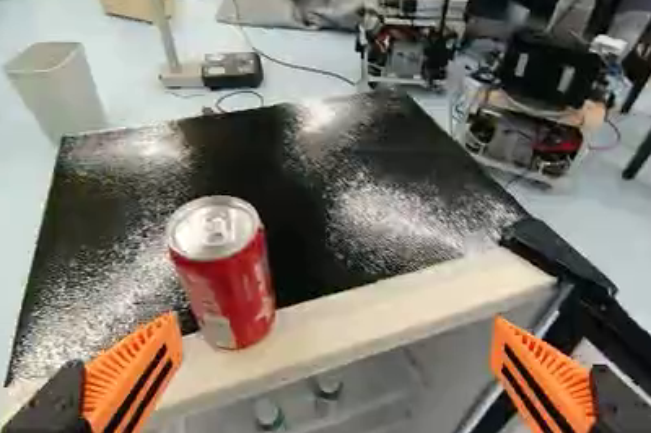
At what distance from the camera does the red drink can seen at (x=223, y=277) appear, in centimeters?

23.1 centimeters

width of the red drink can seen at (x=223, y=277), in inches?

2.1 inches

